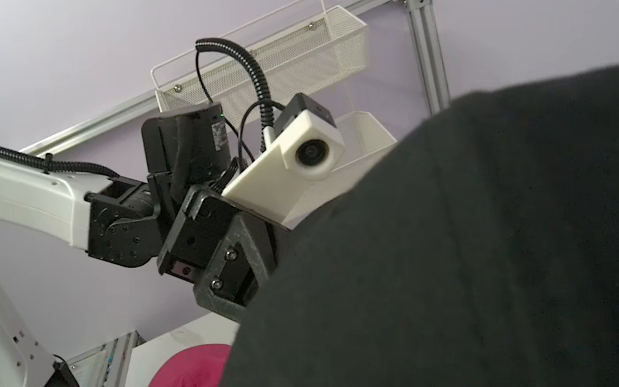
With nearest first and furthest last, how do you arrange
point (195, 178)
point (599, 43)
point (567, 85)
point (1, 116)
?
1. point (567, 85)
2. point (195, 178)
3. point (599, 43)
4. point (1, 116)

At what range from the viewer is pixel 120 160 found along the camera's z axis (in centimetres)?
68.9

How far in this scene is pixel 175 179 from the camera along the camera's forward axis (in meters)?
0.316

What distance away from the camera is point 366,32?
2.009 ft

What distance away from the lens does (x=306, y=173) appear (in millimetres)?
265

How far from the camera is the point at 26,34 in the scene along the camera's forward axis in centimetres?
60.3

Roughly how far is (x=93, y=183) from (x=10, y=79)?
43.8cm

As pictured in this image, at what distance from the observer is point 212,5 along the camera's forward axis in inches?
26.94

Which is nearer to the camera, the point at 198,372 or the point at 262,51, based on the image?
the point at 198,372

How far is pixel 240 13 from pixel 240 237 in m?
0.560

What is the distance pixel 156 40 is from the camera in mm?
669

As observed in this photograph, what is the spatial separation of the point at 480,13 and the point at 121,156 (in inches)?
24.59

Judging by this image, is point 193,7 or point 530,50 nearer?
point 530,50

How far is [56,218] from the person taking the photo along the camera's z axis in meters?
0.327

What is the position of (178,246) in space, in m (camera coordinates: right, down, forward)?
(-0.090, 0.034, 0.257)

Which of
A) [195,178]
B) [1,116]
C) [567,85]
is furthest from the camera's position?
[1,116]

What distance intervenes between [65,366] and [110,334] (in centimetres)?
33.9

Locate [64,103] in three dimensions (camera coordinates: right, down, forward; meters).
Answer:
(-0.437, -0.151, 0.642)

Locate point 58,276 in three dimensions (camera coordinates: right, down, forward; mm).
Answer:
(-517, 157, 717)

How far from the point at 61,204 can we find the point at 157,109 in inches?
15.54

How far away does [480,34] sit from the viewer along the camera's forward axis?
2.286ft

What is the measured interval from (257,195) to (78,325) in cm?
70.7

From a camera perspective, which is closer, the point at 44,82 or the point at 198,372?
the point at 198,372
